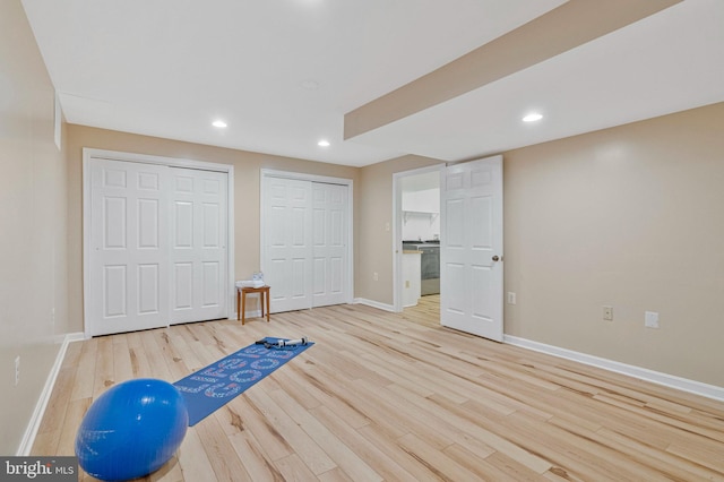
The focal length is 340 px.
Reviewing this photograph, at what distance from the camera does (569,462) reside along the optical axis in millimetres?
1783

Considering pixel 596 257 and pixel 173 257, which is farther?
pixel 173 257

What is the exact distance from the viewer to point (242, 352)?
342 cm

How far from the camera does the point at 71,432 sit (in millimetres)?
2002

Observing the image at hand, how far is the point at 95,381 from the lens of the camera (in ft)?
8.91

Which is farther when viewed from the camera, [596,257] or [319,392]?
[596,257]

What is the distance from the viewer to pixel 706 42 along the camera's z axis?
1.72 metres

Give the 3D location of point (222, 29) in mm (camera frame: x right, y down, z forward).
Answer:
(-835, -1261, 2037)

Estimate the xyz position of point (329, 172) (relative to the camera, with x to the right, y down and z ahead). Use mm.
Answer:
(-540, -1146, 5707)

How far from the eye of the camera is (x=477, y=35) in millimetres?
2057

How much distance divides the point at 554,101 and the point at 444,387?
2285 millimetres

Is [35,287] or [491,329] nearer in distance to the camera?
[35,287]

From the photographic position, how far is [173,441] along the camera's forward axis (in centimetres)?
164

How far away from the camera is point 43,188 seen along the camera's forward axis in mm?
2389

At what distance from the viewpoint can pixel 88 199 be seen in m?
3.85

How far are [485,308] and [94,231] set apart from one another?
15.0 ft

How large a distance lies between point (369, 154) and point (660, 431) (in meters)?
4.17

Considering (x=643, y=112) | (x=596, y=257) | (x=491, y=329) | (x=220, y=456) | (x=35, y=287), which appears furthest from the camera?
(x=491, y=329)

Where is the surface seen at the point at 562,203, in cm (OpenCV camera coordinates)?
(201, -38, 341)

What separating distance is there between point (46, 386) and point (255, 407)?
5.05ft

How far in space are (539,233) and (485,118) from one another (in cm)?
149

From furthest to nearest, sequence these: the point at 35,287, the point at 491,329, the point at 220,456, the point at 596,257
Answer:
the point at 491,329 > the point at 596,257 > the point at 35,287 > the point at 220,456

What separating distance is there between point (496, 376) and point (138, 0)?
11.5 feet
